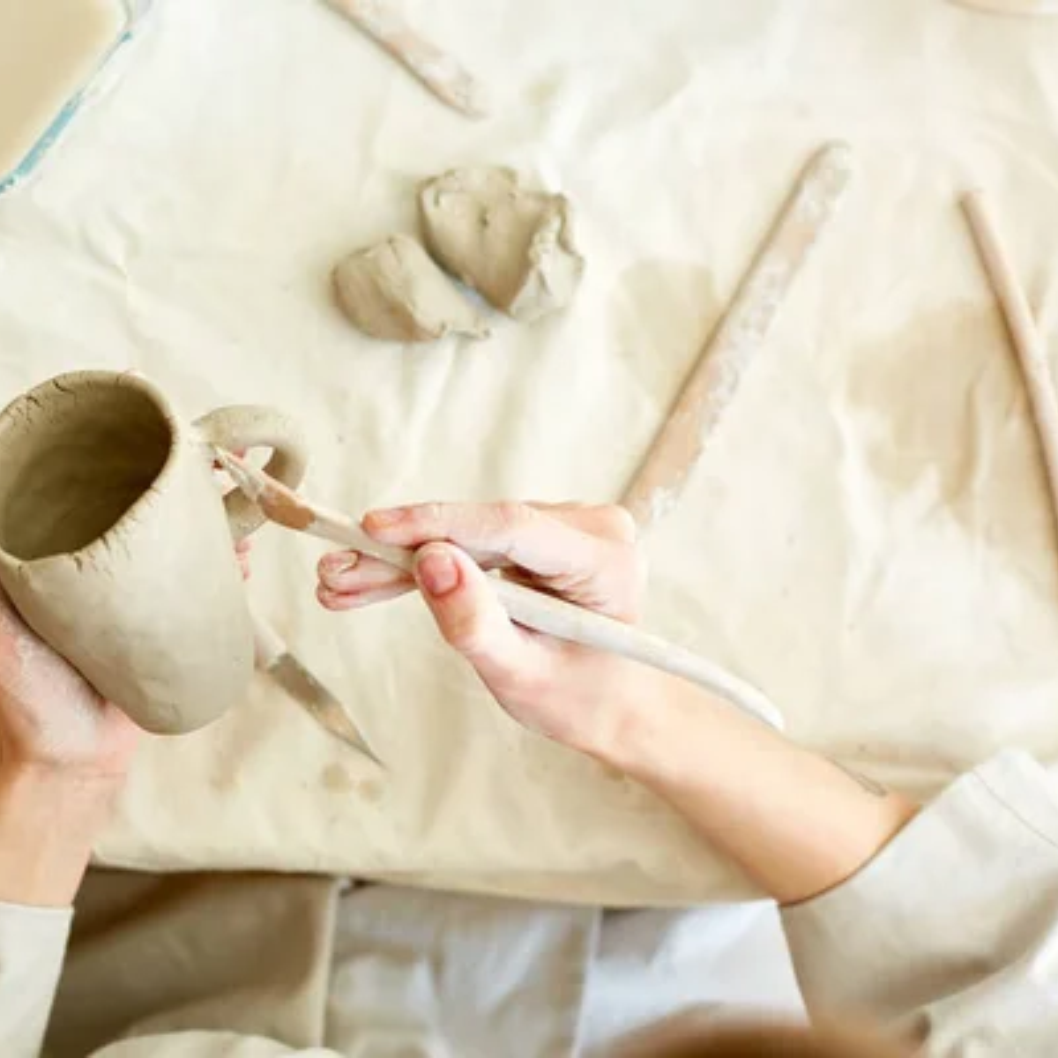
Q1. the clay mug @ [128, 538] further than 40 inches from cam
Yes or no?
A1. no

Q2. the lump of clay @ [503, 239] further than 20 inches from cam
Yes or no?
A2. yes

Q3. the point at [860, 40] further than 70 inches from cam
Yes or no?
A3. no

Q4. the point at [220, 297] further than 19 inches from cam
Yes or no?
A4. yes

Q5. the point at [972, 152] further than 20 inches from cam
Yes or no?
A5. yes

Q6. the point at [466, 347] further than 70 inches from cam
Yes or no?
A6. no

